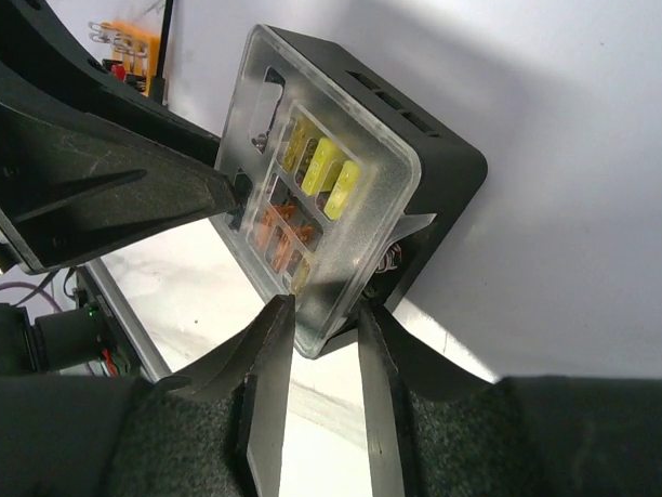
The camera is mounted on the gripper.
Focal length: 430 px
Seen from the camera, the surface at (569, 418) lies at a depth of 3.1 cm.
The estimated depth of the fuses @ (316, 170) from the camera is 13.1 cm.
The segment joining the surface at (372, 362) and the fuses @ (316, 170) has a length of 6.1 cm.
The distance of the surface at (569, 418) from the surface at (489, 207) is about 10.5 cm.
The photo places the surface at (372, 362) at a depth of 10.1 cm.
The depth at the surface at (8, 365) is 39.9 cm.
